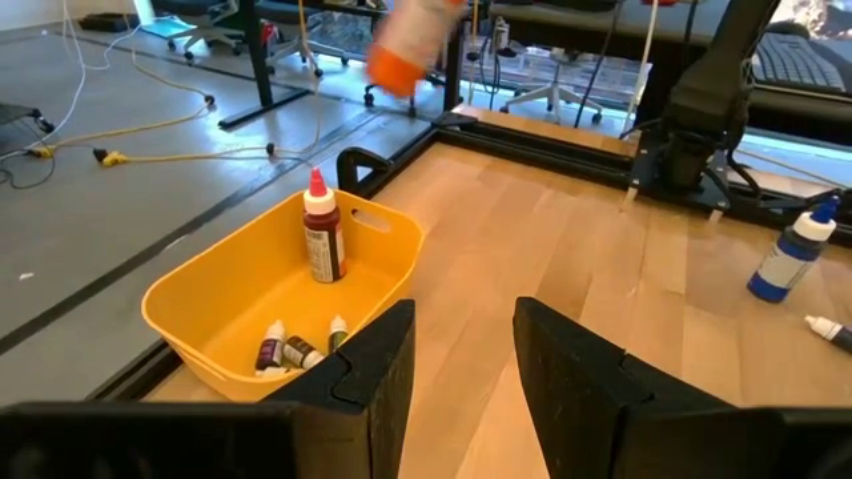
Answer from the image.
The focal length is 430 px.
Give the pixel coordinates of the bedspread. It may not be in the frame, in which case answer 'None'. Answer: None
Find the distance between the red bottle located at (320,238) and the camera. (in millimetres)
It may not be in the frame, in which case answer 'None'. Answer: 406 mm.
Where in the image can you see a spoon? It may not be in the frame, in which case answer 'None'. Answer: None
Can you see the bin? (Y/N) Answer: Y.
